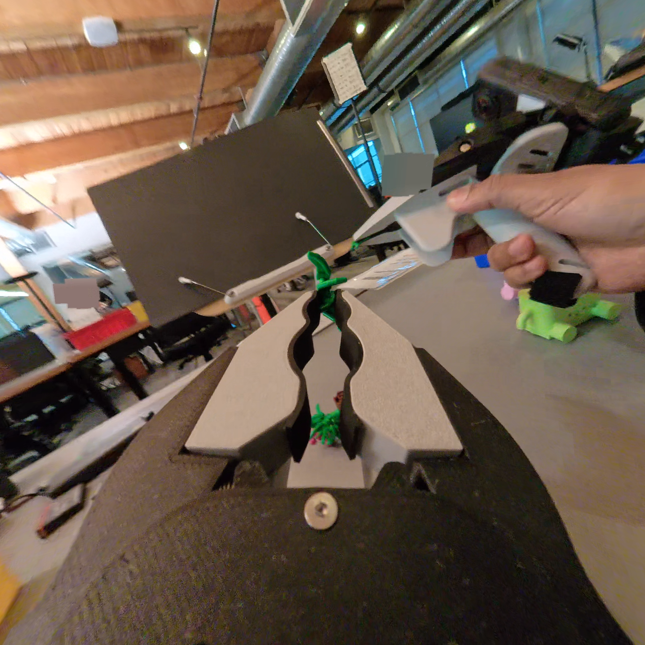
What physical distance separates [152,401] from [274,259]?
39.4 cm

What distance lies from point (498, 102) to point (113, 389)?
4717 mm

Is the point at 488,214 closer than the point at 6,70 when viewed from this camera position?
Yes

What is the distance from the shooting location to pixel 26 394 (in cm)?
138.6

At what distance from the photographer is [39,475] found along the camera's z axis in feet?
1.59

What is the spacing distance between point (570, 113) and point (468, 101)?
6.36 meters

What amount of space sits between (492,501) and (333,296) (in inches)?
3.83

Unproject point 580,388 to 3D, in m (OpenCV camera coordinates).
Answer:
(0.194, 0.049, 0.209)

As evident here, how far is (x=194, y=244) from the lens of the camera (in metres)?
0.49

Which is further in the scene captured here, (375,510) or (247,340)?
(247,340)

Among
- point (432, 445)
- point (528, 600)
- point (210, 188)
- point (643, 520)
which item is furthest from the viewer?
point (210, 188)

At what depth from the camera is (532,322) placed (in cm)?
27.6

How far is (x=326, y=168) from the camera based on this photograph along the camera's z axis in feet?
1.82

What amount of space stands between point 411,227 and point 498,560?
207 millimetres

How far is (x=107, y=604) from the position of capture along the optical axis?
0.134 ft

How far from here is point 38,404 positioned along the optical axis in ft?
4.65

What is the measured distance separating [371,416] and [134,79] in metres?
5.14

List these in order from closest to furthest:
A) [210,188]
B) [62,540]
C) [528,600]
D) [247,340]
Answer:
[528,600] → [247,340] → [62,540] → [210,188]

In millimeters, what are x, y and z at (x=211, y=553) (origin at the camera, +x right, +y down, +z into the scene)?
(-18, 37, 46)

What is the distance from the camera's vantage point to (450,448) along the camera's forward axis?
6.4 cm

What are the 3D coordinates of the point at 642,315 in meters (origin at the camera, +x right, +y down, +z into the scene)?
(0.202, -0.005, 0.173)

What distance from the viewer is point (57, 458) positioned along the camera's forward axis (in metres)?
0.52

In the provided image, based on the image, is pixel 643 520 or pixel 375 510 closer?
pixel 375 510
